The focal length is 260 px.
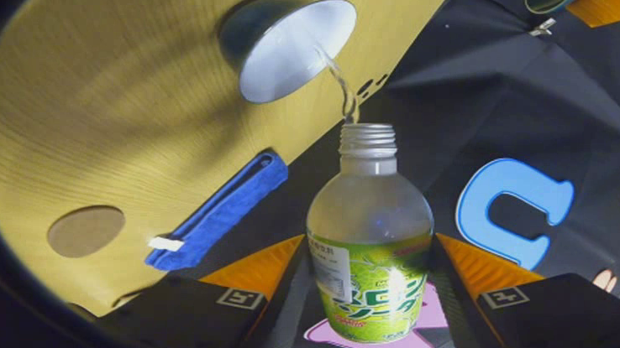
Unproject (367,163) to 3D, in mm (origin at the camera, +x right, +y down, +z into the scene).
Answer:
(27, -6, 120)

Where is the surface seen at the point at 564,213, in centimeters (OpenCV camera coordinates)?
(63.9, 14.7, 39.0)

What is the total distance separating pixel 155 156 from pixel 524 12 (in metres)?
0.797

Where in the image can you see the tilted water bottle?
(369, 233)

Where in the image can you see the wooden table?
(109, 82)

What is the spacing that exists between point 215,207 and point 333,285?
28.3cm

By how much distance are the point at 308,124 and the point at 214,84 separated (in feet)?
0.915

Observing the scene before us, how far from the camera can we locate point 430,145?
56.2 centimetres

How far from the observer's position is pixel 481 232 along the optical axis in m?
0.440

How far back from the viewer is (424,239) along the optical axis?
0.113 metres

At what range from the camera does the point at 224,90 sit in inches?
7.93

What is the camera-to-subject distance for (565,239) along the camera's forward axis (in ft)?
1.196

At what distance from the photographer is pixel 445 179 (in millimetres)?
516

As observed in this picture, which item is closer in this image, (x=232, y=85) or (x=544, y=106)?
(x=232, y=85)

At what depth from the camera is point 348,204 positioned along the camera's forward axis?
0.117 metres

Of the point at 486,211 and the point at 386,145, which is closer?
the point at 386,145

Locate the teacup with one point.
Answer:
(289,44)

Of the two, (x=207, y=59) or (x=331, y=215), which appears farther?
(x=207, y=59)

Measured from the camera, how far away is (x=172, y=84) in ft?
0.474

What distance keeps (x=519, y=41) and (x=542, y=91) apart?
164mm
